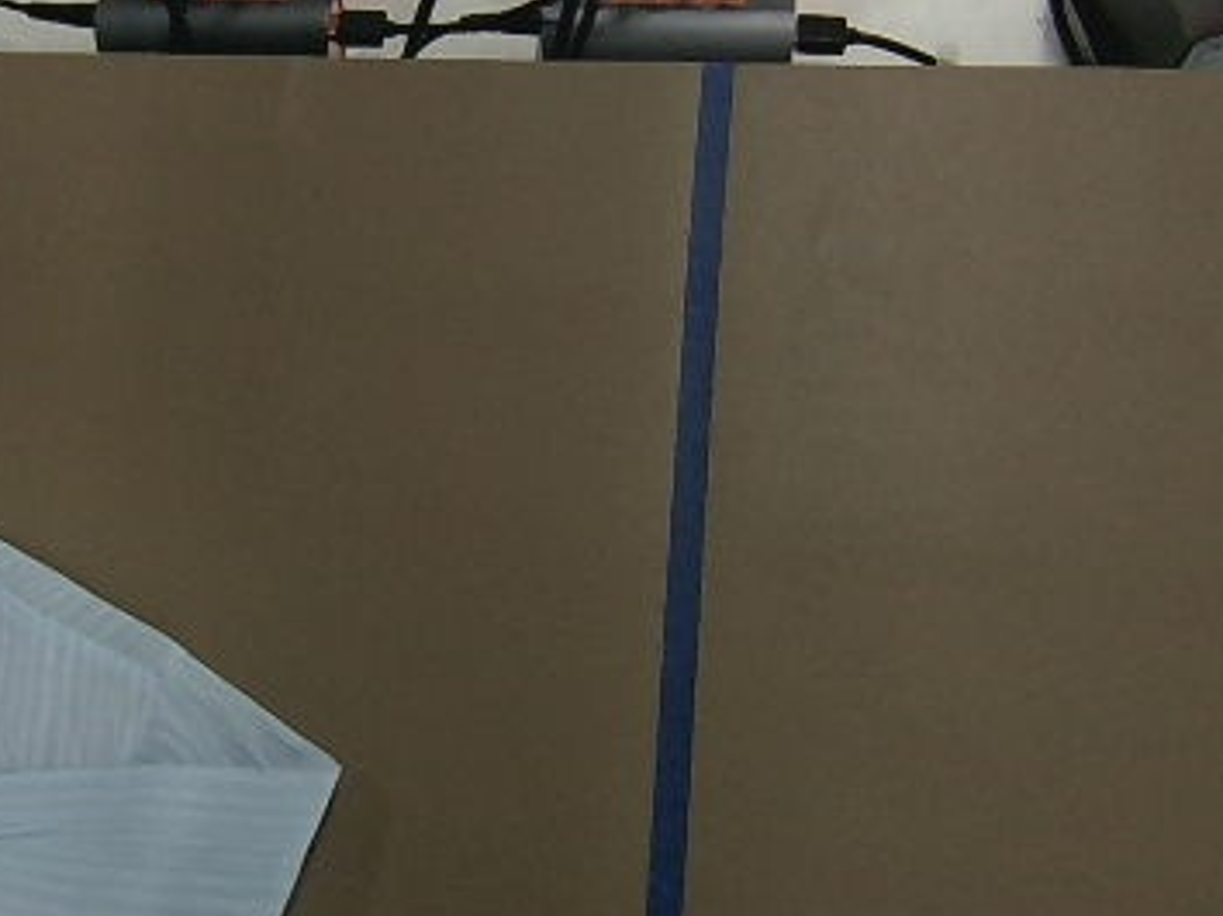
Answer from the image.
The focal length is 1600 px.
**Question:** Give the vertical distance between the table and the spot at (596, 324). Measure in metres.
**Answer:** 0.000

